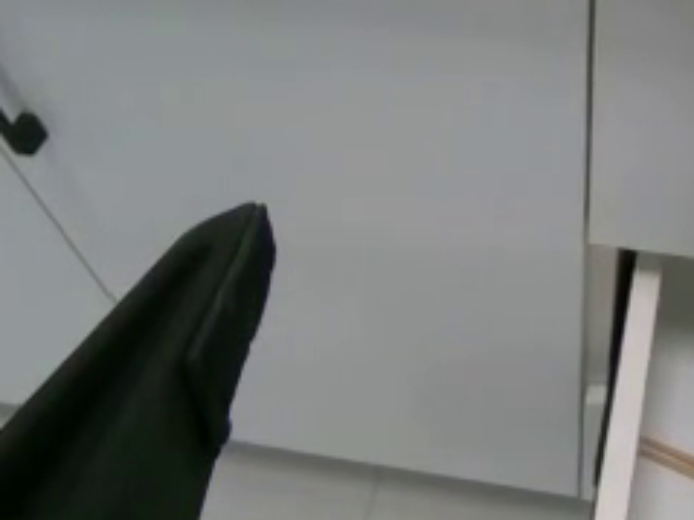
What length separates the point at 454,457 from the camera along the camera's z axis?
857 mm

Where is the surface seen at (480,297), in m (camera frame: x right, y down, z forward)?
(0.090, 0.025, 0.639)

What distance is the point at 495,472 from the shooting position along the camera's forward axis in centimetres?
85.7

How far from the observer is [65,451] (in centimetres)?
9.6

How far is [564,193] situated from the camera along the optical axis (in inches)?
20.86

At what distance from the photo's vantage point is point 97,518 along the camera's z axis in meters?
0.086

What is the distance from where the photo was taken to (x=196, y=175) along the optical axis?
2.043ft

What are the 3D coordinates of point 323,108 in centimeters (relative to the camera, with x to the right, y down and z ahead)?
(-1.0, -8.2, 53.4)

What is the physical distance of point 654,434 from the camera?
662 millimetres

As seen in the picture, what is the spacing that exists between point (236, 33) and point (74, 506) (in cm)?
44.1

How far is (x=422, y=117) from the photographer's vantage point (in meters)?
0.517

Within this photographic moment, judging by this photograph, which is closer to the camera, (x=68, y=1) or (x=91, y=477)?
(x=91, y=477)

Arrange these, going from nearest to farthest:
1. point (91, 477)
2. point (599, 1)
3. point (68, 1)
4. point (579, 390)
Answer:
point (91, 477), point (599, 1), point (68, 1), point (579, 390)

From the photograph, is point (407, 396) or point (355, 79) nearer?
point (355, 79)

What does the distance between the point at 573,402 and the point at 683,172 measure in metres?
0.283

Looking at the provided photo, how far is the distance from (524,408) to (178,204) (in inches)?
11.88

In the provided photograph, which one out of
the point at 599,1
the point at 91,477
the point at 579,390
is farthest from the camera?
the point at 579,390

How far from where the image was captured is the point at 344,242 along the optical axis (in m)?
0.634

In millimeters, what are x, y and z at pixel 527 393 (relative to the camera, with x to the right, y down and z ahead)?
(139, 104, 726)

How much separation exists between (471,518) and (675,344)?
0.382m

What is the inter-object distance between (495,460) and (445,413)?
3.48 inches

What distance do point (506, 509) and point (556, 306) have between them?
43.7 centimetres

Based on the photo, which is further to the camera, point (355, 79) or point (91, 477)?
point (355, 79)
